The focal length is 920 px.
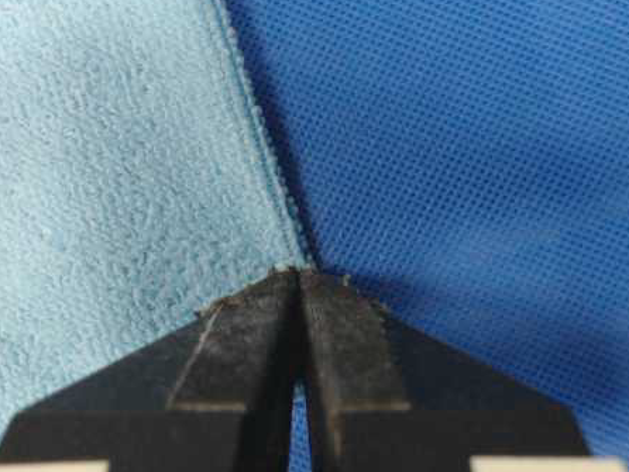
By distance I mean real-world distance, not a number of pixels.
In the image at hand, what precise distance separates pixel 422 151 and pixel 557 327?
0.037 metres

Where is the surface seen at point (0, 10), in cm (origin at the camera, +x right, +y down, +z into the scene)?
(-5.4, -3.9, 15.8)

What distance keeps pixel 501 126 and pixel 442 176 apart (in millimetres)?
13

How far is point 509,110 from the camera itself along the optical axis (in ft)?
0.498

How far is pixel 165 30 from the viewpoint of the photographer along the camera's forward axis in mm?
171

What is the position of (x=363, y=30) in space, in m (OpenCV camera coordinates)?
(0.008, -0.034, 0.154)

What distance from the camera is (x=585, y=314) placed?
0.150 meters

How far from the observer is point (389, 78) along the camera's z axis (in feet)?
0.504

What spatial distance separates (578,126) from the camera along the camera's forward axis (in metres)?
0.151

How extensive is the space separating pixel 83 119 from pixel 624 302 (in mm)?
101

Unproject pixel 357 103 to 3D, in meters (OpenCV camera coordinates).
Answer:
(0.007, -0.022, 0.154)

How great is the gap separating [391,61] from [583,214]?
0.133 ft

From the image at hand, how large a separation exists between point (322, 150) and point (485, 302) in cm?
3.8

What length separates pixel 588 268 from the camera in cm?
15.0

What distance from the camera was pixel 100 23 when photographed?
0.542 feet

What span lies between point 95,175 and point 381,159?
5.4 cm

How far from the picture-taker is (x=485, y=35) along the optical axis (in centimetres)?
15.2

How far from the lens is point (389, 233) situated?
15.4cm
